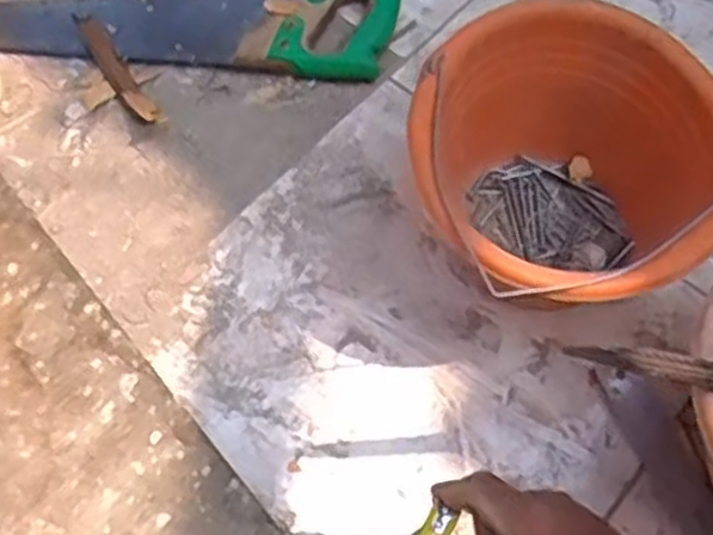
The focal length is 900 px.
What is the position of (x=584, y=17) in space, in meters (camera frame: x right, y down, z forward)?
(0.184, -0.202, 0.712)

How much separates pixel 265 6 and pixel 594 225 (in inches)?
15.26

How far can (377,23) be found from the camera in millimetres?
879

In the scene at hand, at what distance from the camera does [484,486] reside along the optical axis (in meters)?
0.524

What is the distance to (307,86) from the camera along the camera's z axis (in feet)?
2.885

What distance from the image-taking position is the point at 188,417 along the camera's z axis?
701mm

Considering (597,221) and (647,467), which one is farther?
(597,221)

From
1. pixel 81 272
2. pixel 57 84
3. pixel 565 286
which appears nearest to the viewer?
pixel 565 286

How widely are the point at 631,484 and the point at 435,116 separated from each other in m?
0.316

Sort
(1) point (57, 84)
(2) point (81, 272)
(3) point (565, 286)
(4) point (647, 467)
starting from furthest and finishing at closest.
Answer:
(1) point (57, 84) → (2) point (81, 272) → (4) point (647, 467) → (3) point (565, 286)

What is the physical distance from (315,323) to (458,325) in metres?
0.120

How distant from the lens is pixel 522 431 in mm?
727

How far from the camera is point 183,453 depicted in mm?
688

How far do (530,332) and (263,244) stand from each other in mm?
245

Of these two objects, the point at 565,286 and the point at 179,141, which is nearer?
the point at 565,286

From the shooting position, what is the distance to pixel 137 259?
2.569 ft

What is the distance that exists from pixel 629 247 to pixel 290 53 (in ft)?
1.201

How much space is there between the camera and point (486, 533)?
52.4 centimetres

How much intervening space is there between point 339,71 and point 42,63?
0.981 ft

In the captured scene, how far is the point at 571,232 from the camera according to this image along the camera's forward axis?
79.8 cm

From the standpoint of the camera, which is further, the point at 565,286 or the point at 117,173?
the point at 117,173

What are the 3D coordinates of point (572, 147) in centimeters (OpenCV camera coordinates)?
(19.5, -10.9, 80.4)

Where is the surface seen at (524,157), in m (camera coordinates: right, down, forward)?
(0.156, -0.102, 0.825)
